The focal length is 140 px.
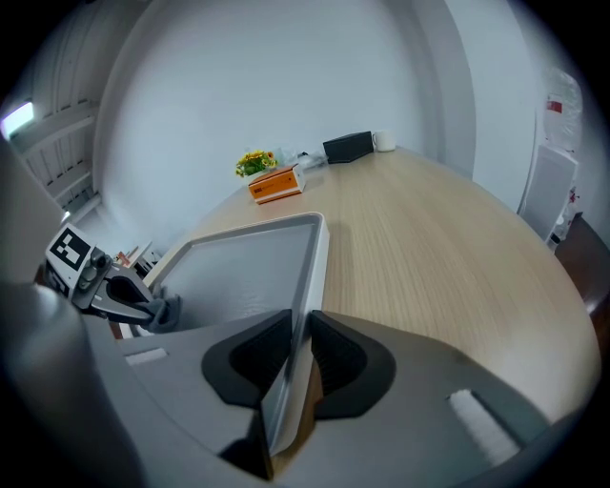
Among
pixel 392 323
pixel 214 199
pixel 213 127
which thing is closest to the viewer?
pixel 392 323

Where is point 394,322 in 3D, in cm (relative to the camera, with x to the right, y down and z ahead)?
(7.4, 6.8, 9.9)

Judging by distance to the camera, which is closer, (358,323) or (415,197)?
(358,323)

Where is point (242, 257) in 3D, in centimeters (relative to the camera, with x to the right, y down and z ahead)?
(-9.2, 2.4, 19.9)

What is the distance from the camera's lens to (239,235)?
246 mm

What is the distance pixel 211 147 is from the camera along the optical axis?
2.540ft

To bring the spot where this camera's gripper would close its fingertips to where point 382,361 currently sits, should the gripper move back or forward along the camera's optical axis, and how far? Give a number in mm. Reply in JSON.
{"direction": "back", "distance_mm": 64}

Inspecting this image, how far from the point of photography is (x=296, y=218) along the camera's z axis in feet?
0.693

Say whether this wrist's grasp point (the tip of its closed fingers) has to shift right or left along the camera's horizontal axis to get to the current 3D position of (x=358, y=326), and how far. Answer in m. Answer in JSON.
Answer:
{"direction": "right", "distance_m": 0.040}

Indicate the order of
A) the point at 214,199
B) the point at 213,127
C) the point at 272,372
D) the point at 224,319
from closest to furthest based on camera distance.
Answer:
the point at 272,372
the point at 224,319
the point at 213,127
the point at 214,199

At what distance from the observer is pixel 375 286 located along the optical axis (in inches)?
5.15

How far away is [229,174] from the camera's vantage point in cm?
90.2

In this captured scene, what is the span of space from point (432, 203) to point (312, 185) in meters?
0.327

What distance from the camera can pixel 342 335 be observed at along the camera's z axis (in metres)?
0.068

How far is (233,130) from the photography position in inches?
27.37

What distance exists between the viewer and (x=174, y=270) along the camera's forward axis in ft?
0.789

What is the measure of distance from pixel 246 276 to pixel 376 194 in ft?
0.894

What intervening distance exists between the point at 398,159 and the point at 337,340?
565 millimetres

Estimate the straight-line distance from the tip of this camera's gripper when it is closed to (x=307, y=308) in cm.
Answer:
1.1

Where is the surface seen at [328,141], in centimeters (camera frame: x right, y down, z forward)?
(9.7, -42.3, 53.4)

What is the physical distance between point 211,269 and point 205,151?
3.464 ft

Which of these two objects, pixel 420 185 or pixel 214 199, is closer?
pixel 420 185

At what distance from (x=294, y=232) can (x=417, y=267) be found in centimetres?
16.2

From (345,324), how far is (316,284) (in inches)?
2.20

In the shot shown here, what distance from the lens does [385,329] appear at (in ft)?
0.226

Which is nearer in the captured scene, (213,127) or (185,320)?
(185,320)

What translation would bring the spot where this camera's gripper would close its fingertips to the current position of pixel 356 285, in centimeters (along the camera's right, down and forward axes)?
(6.0, -0.8, 3.3)
